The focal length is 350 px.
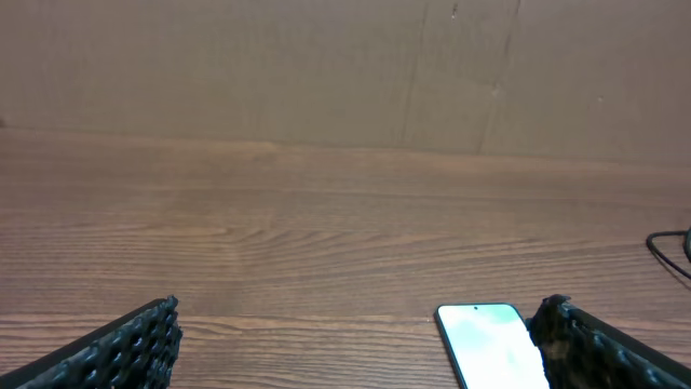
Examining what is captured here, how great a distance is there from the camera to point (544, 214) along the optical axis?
1.563 feet

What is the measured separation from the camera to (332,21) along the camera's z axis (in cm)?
52.8

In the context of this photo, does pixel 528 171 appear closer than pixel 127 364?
No

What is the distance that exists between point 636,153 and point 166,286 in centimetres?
81.8

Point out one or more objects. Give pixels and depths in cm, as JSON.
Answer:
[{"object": "brown cardboard wall", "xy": [346, 65], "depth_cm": 56.1}]

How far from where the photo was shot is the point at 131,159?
51.2 cm

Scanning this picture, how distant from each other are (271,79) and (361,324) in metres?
0.420

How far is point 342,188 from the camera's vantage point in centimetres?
49.1

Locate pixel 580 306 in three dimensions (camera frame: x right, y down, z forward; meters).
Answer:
(0.226, 0.107, 0.335)

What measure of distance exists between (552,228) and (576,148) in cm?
29.6

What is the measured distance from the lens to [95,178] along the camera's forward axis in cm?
46.0

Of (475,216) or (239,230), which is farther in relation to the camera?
(475,216)

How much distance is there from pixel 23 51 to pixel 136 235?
0.399 metres

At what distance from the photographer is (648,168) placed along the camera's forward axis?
0.646m

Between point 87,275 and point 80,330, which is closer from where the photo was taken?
point 80,330

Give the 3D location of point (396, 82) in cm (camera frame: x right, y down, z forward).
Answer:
(8.3, -18.6, 57.9)

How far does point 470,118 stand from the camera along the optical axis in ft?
2.018

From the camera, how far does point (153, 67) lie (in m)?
0.544
